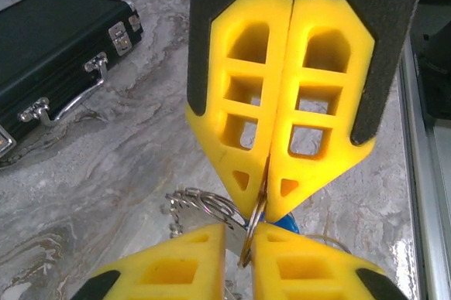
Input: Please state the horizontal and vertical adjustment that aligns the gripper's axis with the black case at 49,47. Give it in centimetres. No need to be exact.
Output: Left 22 centimetres, up 0 centimetres.
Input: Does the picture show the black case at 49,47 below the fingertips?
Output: No.
